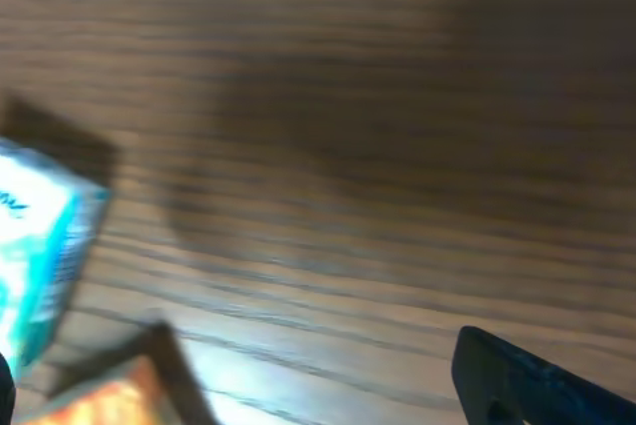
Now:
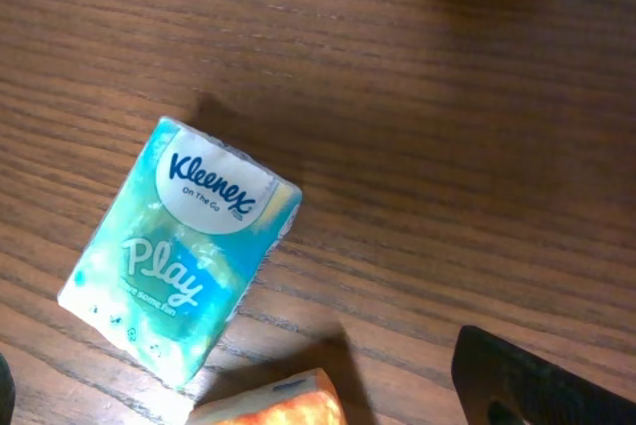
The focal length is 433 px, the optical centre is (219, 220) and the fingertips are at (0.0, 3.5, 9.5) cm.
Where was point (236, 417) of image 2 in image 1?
[50, 412]
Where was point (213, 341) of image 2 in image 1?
[31, 341]
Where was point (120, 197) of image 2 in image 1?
out of view
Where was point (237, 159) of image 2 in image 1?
[13, 166]
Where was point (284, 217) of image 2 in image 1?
[67, 218]
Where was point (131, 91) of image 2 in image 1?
out of view
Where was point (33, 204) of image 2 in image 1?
out of view
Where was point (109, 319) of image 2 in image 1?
out of view
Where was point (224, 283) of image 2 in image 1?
[18, 287]
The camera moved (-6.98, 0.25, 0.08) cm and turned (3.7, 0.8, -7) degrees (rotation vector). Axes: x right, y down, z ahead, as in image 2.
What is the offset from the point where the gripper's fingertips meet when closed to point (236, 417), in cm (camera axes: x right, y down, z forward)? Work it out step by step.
In image 1: (50, 412)
Lens distortion: small
Without the rotation = (50, 412) rotated by (-3.7, -0.8, 7) degrees = (13, 424)
Shift in x = 13 - 236 = -223 px
Pixels from centre = 13 - 219 = -206 px
Depth = (focal length × move right - pixels from centre × move ahead) / shift = (433 × (-6.98) - (-206) × 0.08) / (-223) = (-3022.34 - (-16.48)) / (-223) = -3005.86 / (-223) = 13.5 cm
Right of the camera = (x - centre x) × depth / focal length = (236 - 219) × 13.5 / 433 = 0.5 cm
Down from the camera = (y - centre y) × depth / focal length = (417 - 220) × 13.5 / 433 = 6.1 cm
From the fingertips = (right, down, depth) - fingertips = (0.5, 6.1, 13.5) - (0.0, 3.5, 9.5) = (0.5, 2.6, 4.0) cm
Between the fingers? no
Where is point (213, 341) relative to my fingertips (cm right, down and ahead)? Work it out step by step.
In image 1: (31, 341)
Lens distortion: small
Without the rotation = (31, 341) rotated by (-3.7, -0.8, 7) degrees = (5, 348)
Shift in x = 5 - 213 = -208 px
Pixels from centre = 5 - 219 = -214 px
Depth = (focal length × move right - pixels from centre × move ahead) / shift = (433 × (-6.98) - (-214) × 0.08) / (-208) = (-3022.34 - (-17.12)) / (-208) = -3005.22 / (-208) = 14.4 cm
Right of the camera = (x - centre x) × depth / focal length = (213 - 219) × 14.4 / 433 = -0.2 cm
Down from the camera = (y - centre y) × depth / focal length = (341 - 220) × 14.4 / 433 = 4.0 cm
From the fingertips = (right, down, depth) - fingertips = (-0.2, 4.0, 14.4) - (0.0, 3.5, 9.5) = (-0.2, 0.5, 4.9) cm
Between the fingers? no
